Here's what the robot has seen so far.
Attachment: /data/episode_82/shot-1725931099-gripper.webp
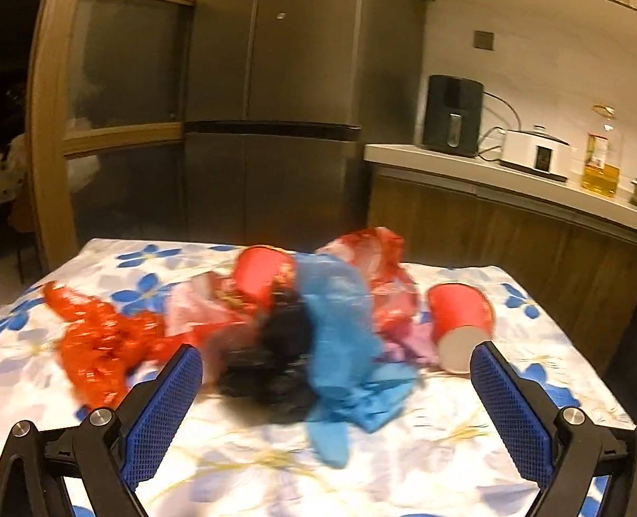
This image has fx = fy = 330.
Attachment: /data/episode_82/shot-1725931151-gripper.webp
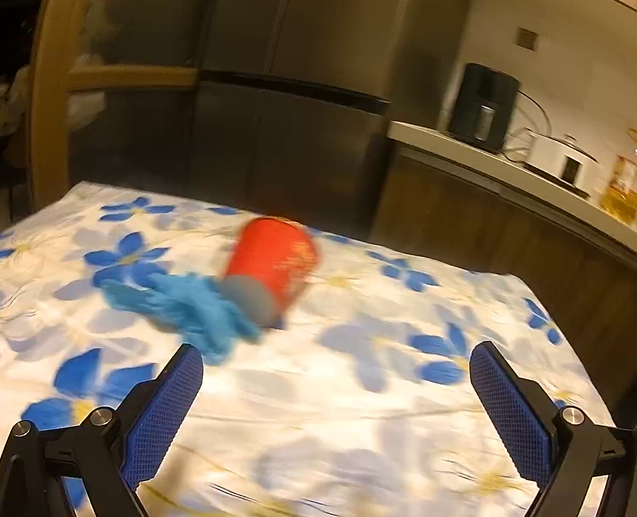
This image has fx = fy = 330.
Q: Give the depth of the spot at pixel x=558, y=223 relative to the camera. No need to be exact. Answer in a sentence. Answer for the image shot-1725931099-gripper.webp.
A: The spot at pixel x=558, y=223 sits about 28 inches away.
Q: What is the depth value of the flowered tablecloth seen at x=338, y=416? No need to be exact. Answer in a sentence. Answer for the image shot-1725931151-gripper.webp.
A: It's 8 inches away.
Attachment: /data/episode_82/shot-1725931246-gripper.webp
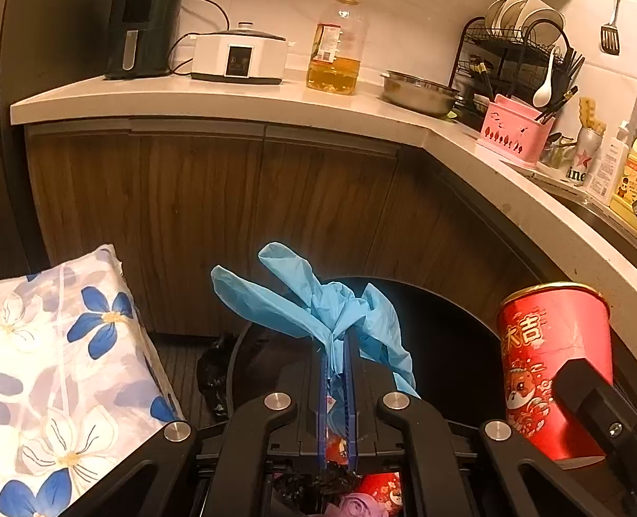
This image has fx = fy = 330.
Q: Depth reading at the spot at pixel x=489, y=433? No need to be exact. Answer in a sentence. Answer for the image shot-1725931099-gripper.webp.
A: The camera is 8 inches from the spot at pixel x=489, y=433.
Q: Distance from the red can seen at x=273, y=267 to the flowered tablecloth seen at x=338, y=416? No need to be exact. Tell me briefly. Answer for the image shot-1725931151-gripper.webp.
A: Around 5 inches, point to point.
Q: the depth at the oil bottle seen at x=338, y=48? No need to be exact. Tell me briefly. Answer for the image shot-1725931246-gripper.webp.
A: 32 inches, roughly.
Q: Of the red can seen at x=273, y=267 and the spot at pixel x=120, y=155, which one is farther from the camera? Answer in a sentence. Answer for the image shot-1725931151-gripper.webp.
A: The spot at pixel x=120, y=155 is deeper.
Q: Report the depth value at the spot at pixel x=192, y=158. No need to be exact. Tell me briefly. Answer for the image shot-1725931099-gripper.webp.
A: Maybe 45 inches.
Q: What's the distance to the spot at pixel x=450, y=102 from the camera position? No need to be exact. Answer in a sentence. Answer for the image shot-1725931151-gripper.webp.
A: That's 46 inches.
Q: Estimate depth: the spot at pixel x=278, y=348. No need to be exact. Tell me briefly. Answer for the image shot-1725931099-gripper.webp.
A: About 8 inches.
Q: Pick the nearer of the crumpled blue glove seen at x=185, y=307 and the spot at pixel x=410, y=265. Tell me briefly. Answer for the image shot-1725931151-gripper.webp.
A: Going with the crumpled blue glove seen at x=185, y=307.
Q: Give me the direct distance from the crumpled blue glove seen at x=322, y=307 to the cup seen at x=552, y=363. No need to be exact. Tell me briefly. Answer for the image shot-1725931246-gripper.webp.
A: Straight line: 4 inches.
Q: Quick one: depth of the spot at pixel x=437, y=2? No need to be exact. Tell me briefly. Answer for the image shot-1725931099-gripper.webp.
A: Depth: 42 inches.
